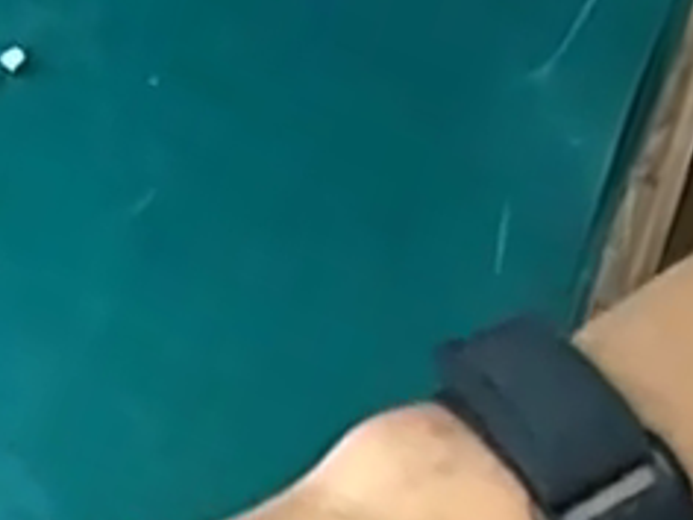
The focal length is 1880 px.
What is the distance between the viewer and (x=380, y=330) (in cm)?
40.6

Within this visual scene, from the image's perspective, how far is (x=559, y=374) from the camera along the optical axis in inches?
13.07

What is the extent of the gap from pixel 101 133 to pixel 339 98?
0.06 meters

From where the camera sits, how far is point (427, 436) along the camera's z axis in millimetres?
332

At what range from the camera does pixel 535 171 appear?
0.42 m

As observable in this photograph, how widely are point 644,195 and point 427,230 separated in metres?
0.05

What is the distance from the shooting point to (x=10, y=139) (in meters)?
0.42

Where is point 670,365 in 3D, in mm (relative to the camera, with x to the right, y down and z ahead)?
(57, 19, 334)

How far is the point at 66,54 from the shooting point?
0.43 m

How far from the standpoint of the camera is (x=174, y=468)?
0.40 m

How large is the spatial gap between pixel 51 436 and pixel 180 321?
0.04 metres

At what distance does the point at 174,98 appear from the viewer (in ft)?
1.41

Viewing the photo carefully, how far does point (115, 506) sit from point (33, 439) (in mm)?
23

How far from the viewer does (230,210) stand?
41.8cm

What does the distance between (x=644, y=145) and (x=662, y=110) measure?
0.40 inches

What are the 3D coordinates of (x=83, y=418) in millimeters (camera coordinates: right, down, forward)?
(-56, 34, 400)

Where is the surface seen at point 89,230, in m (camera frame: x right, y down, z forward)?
(-0.057, -0.007, 0.416)
